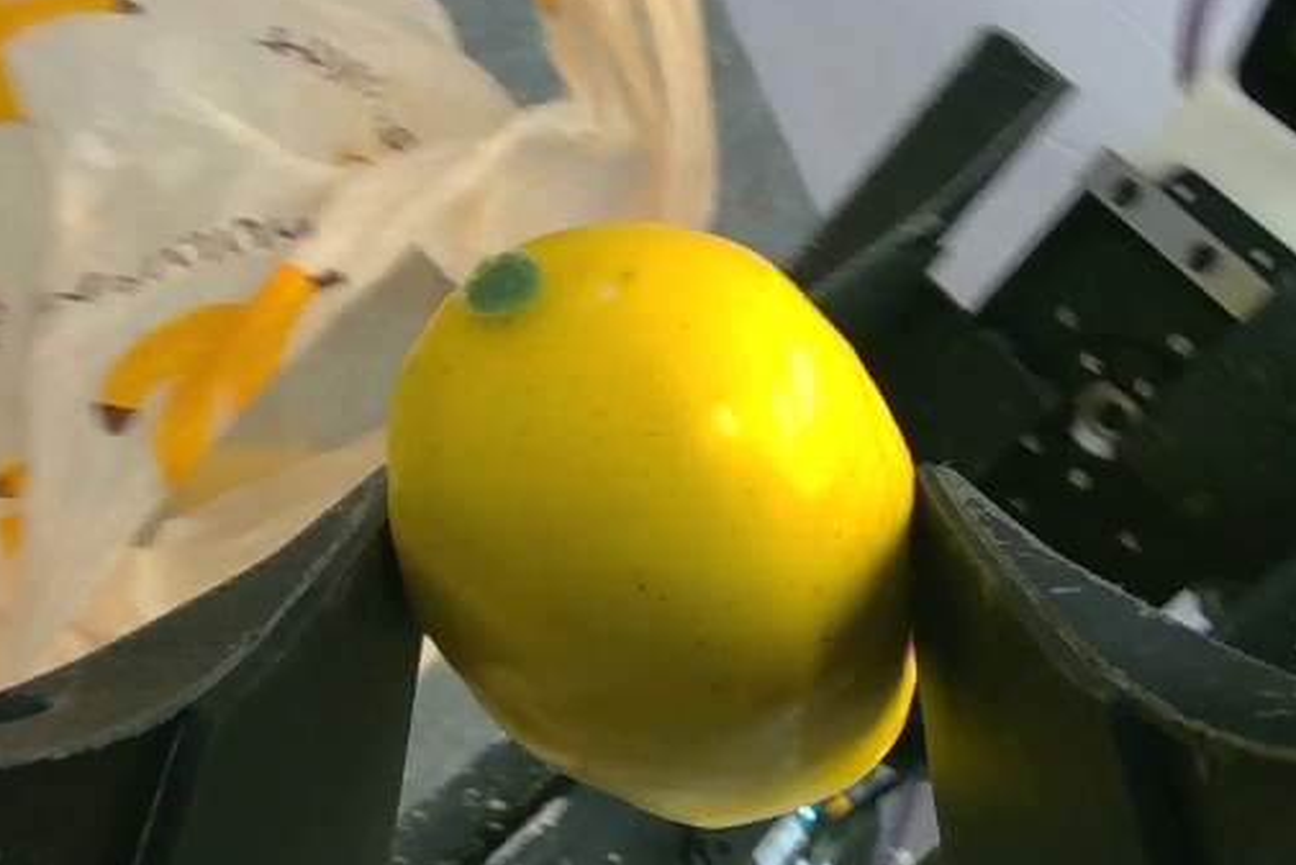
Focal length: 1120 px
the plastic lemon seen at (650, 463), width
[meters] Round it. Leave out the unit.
0.06
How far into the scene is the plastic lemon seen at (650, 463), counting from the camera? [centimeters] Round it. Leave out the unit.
11
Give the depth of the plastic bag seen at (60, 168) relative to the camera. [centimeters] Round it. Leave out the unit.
25
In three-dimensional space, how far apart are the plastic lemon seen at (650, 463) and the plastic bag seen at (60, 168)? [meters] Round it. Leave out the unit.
0.21
